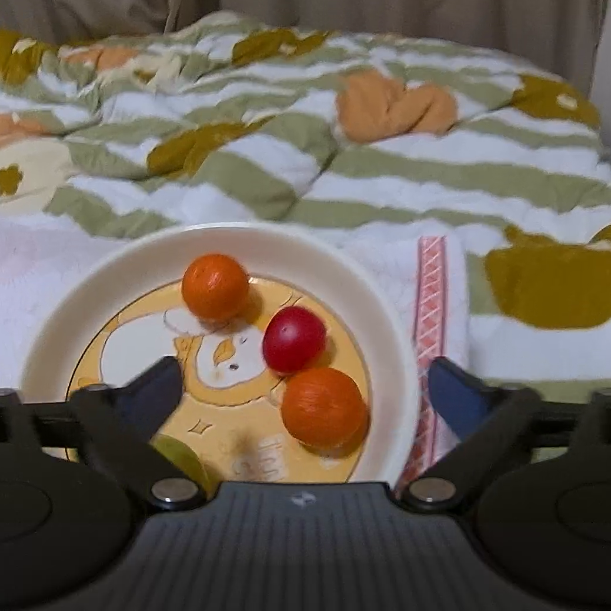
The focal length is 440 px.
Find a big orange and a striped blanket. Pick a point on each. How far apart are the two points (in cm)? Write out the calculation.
Big orange: at (323, 410), depth ≈ 17.4 cm
Striped blanket: at (212, 121), depth ≈ 76.8 cm
Difference in the image plane ≈ 35.8 cm
Depth difference = 76.8 - 17.4 = 59.4 cm
Distance = √(difference in the image plane² + depth difference²) = √(35.8² + 59.4²) = 69.4 cm
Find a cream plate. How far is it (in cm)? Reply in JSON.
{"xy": [124, 317], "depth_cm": 24.4}
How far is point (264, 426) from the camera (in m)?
0.20
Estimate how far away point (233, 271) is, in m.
0.23
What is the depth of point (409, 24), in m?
1.10
